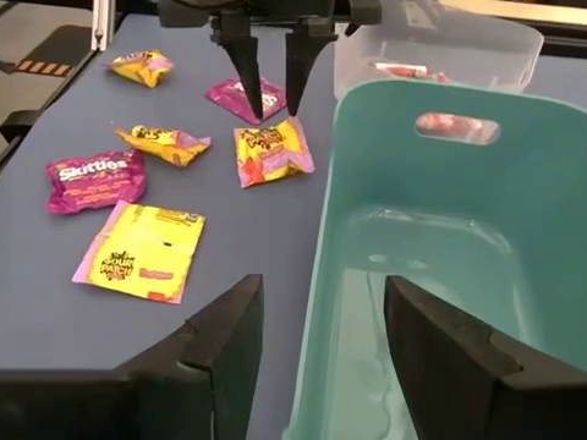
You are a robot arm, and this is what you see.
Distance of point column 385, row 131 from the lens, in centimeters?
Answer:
29.2 centimeters
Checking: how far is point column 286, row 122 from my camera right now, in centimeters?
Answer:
40.0 centimeters
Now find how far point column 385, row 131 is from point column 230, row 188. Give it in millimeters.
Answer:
148 millimeters
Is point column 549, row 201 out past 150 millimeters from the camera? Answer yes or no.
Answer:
Yes
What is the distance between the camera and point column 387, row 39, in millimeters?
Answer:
537 millimeters
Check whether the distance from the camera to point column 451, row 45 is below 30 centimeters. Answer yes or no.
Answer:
No
